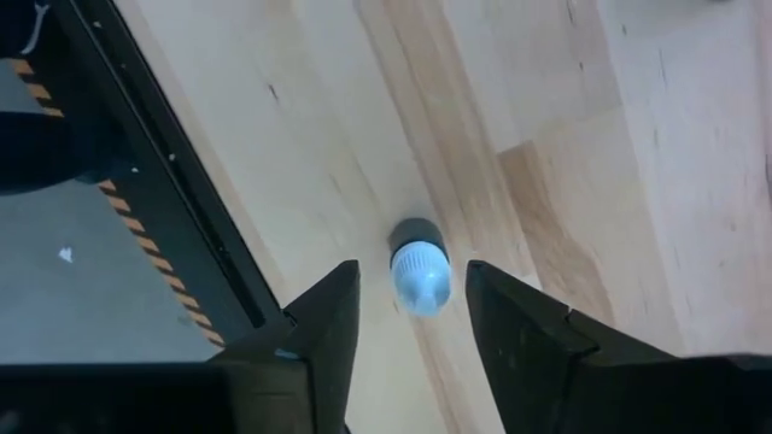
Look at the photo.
<question>Is advancing the gripper 2 centimeters enough to take its fingertips past the dark rail @ 182,181?
Options: Yes | No</question>
<answer>No</answer>
<question>The single upright bottle @ 421,277 is the destination. Which way should the dark rail @ 182,181 be pushed: left or right?
Options: left | right</question>
<answer>right</answer>
<question>Which vertical direction in the image leads the gripper toward the dark rail @ 182,181?
Options: up | down</question>
<answer>up</answer>
<question>Answer up or down. In the frame, which way is the dark rail @ 182,181 from the single upright bottle @ 421,277?
Options: up | down</question>
<answer>up</answer>
